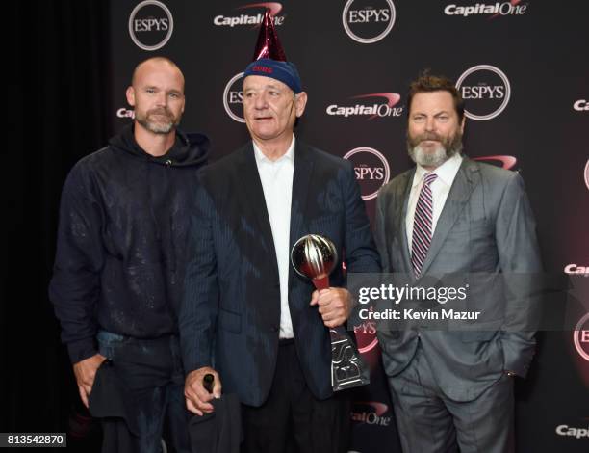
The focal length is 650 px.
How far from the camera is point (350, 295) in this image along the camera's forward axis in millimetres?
2271

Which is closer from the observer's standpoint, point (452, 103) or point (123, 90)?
point (452, 103)

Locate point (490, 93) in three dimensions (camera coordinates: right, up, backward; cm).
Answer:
(106, 72, -353)

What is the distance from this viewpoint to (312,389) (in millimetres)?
2266

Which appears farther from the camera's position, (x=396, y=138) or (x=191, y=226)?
(x=396, y=138)

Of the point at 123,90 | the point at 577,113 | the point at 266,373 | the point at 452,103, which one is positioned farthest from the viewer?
the point at 123,90

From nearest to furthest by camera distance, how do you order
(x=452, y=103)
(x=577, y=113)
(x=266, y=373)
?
(x=266, y=373), (x=452, y=103), (x=577, y=113)

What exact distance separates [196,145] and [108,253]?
62 cm

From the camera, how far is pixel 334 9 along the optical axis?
3.72m

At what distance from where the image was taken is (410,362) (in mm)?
2662

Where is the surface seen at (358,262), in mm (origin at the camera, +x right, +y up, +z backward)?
(235, -133, -2391)

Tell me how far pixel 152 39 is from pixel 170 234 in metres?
1.79

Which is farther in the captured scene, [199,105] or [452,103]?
[199,105]

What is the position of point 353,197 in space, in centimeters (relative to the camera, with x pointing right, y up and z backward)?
(22, 11, -238)

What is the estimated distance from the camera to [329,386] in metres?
2.29

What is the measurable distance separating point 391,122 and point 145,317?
71.7 inches

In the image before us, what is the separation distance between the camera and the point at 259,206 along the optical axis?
7.47 feet

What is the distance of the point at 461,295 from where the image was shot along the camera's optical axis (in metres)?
2.56

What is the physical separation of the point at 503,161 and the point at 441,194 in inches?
39.7

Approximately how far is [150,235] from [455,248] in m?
1.23

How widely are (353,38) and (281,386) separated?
2.21 metres

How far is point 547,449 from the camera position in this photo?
11.8 ft

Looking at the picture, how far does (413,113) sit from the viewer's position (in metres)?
2.75
